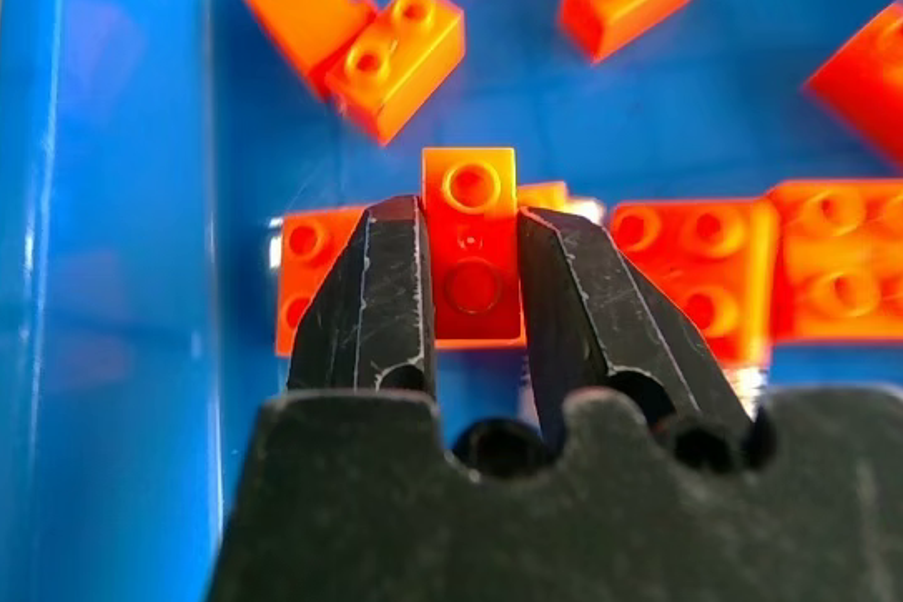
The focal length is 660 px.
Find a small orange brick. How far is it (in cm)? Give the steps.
Position in the image: (471, 245)
Edge pixels: (468, 148), (476, 346)
Span in the image = sqrt((476 - 468)^2 + (346 - 148)^2) = 198 px
Physical span ≈ 3.6 cm
Depth = focal length * physical span / span in the image = 660 * 3.6 / 198 = 12.0 cm
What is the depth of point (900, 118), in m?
0.144
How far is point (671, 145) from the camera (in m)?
0.159
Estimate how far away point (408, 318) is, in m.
0.070
